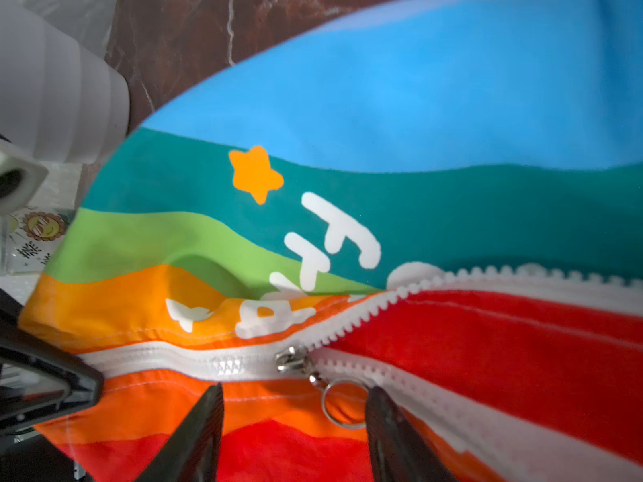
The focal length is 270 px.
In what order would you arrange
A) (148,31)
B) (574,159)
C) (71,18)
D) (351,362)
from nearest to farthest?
(574,159) < (351,362) < (148,31) < (71,18)

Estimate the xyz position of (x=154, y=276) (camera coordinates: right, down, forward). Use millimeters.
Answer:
(-87, 17, 131)

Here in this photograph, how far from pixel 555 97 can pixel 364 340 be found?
0.260 feet

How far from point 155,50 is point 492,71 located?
27.7 centimetres

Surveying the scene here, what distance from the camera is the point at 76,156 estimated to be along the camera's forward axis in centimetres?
24.0

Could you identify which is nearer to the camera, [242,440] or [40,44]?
[242,440]

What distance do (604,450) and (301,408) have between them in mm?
82

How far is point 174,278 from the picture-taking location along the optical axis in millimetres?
129

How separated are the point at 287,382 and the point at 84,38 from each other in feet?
1.58

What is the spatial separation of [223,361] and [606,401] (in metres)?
0.12

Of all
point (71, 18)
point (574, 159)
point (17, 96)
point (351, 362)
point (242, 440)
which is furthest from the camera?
point (71, 18)

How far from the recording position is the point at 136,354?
0.433ft

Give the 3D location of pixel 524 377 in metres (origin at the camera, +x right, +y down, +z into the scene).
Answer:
(0.053, 0.034, 0.078)

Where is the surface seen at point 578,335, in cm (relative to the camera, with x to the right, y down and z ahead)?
(6.3, 2.2, 7.5)

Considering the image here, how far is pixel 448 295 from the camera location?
88mm

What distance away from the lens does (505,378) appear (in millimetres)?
79

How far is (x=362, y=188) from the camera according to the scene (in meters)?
0.10

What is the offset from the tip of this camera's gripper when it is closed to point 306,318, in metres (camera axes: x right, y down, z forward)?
(0.006, -0.023, 0.012)

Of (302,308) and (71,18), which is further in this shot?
(71,18)

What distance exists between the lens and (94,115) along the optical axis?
8.98 inches

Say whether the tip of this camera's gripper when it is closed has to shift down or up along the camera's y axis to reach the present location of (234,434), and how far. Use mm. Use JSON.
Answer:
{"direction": "down", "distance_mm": 32}

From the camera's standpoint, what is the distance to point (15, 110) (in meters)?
0.18

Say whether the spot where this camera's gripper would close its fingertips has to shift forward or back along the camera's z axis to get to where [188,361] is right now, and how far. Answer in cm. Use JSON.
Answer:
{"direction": "forward", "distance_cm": 3.1}

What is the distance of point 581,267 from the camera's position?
77 millimetres

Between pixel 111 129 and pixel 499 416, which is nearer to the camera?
pixel 499 416

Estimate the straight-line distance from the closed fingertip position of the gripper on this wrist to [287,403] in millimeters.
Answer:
16

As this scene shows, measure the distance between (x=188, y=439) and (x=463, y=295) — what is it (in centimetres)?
8.5
